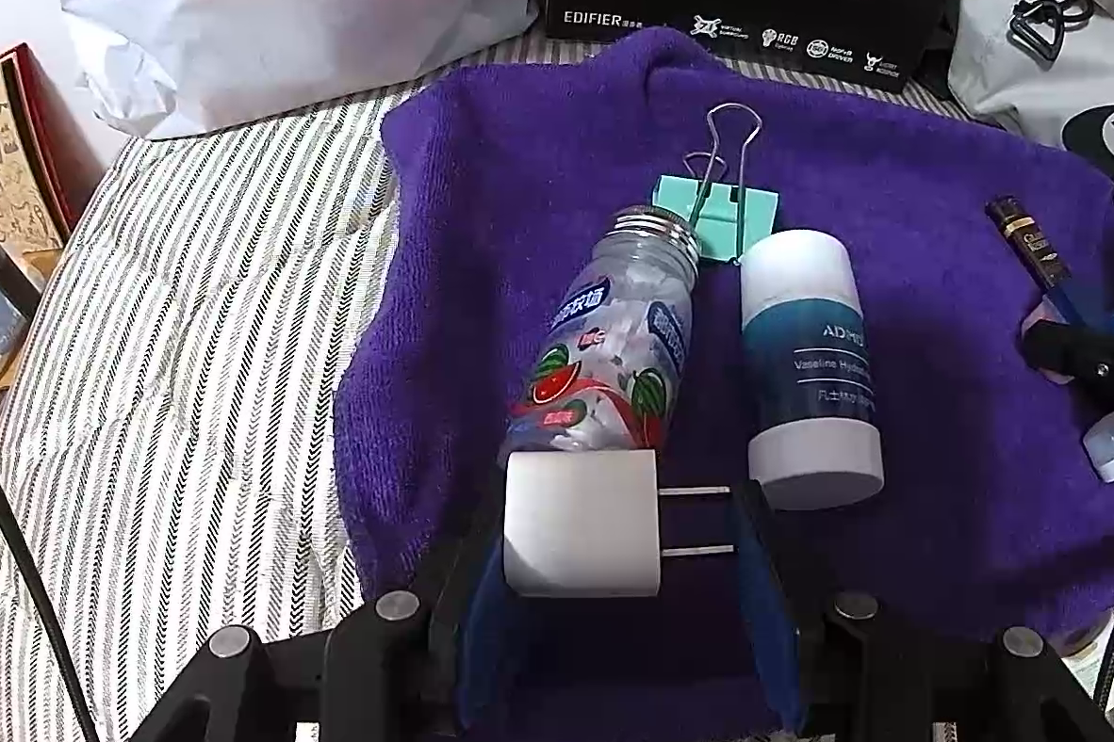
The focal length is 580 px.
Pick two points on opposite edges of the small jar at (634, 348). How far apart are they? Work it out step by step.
Actual size ~ 3.6 cm
Endpoints: (548, 326), (685, 361)
Size in the image = sqrt((685 - 548)**2 + (361 - 326)**2) = 141 px
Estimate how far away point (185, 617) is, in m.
0.118
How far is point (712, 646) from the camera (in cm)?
13.4
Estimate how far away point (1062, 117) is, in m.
0.235
